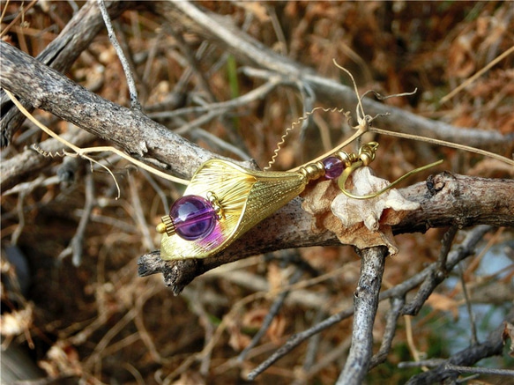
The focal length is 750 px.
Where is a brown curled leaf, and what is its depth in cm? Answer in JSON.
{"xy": [358, 211], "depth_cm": 15.4}
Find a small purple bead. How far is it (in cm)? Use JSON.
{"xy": [193, 218], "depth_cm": 15.4}
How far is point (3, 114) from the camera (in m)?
0.175
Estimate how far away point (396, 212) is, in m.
0.152
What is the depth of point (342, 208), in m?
0.154
